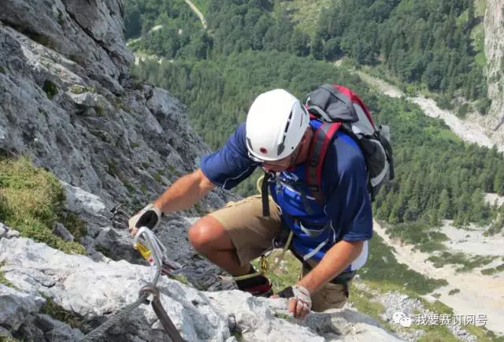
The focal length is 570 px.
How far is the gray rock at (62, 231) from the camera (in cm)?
794.3
